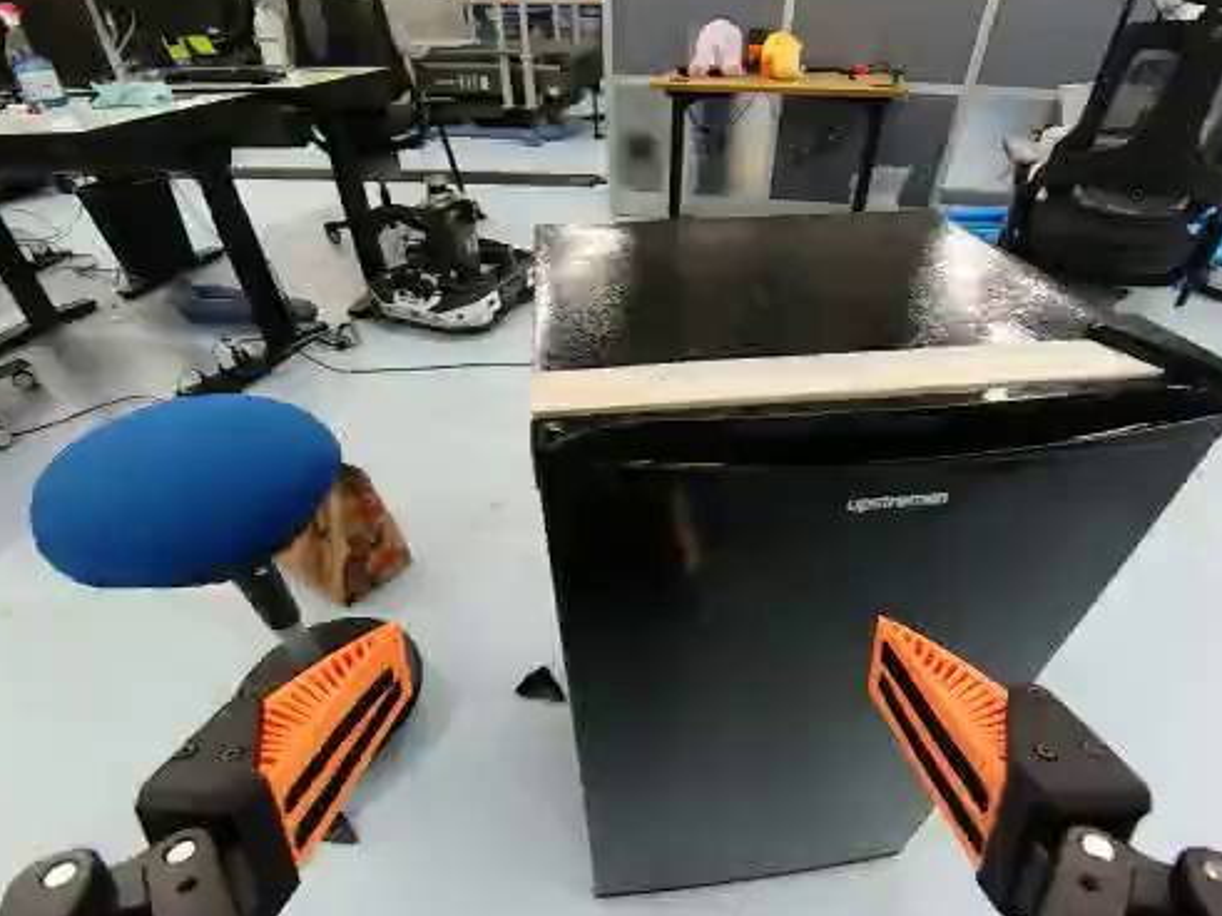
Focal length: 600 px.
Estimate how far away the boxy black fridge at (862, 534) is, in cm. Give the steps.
Actual size ≈ 44.8 cm
Endpoints: (550, 565), (1167, 504)
Size in the image = √((1167 - 550)² + (565 - 504)²) = 620 px
Depth = focal length × actual size / size in the image = 600 × 44.8 / 620 = 43.4 cm
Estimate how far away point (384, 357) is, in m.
2.173
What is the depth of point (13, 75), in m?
1.551
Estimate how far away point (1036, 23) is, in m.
2.451
